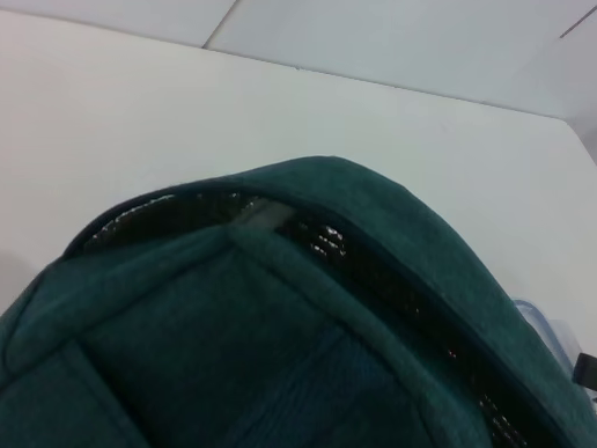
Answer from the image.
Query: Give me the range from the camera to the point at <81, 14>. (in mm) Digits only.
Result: 445
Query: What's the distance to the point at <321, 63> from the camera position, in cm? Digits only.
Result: 59.5
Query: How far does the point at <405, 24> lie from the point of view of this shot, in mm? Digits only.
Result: 590
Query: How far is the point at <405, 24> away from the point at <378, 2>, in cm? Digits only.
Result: 5.0
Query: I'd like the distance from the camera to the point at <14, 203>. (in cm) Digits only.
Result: 35.0
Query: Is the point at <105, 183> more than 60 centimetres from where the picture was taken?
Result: No
